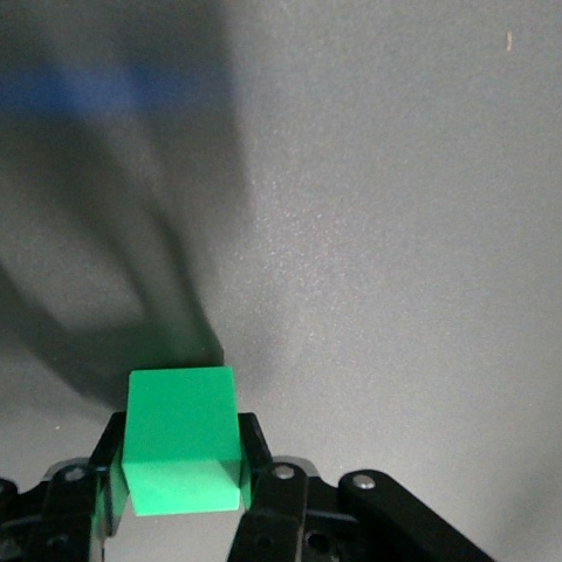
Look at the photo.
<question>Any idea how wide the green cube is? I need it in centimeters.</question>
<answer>about 3.4cm</answer>
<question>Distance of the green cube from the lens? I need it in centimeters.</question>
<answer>about 13.5cm</answer>
